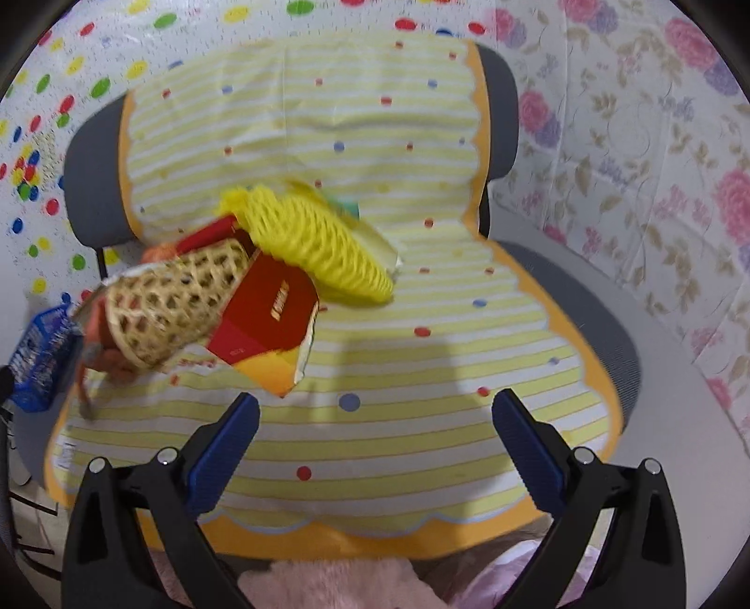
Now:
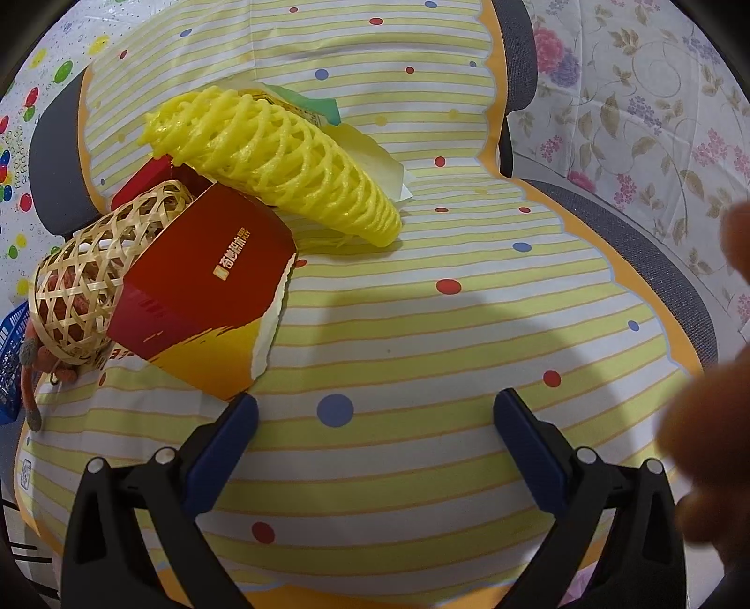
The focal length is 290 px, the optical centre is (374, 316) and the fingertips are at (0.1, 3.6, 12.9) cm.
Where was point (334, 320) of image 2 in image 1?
[347, 350]
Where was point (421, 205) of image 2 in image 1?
[409, 266]
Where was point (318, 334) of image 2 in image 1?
[336, 358]
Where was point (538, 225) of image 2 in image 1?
[496, 284]
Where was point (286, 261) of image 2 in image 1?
[312, 307]
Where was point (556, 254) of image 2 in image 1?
[504, 308]
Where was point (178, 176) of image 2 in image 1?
[238, 237]
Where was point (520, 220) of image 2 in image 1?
[483, 281]
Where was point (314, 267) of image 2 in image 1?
[332, 313]
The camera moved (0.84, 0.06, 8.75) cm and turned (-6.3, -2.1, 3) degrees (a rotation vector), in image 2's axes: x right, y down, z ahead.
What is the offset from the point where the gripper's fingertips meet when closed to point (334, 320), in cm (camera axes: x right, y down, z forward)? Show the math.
In image 1: (347, 350)
Lens distortion: small
Without the rotation = (347, 350) rotated by (6.3, 2.1, -3) degrees = (359, 319)
Disparity in x = 359 - 334 = 25 px
Pixels from centre = 359 - 374 = -15 px
Depth = (focal length * move right - pixels from centre * move ahead) / disparity = (290 * 0.84 - (-15) * 8.75) / 25 = (243.6 - (-131.25)) / 25 = 374.85 / 25 = 15.0 cm
Right of the camera = (x - centre x) * depth / focal length = (334 - 374) * 15.0 / 290 = -2.1 cm
Down from the camera = (y - centre y) * depth / focal length = (320 - 316) * 15.0 / 290 = 0.2 cm
Offset = (right, down, depth) - fingertips = (-2.1, 0.2, 15.0) - (0.1, 3.6, 12.9) = (-2.2, -3.4, 2.1) cm
Between the fingers? no
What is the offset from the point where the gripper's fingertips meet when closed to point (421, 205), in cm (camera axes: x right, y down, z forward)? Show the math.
In image 1: (409, 266)
Lens distortion: too large to triangulate
Depth ≈ 25.6 cm
Right of the camera ≈ 4.4 cm
Down from the camera ≈ -10.4 cm
Offset = (right, down, depth) - fingertips = (4.4, -10.4, 25.6) - (0.1, 3.6, 12.9) = (4.3, -14.0, 12.7) cm
Between the fingers? no
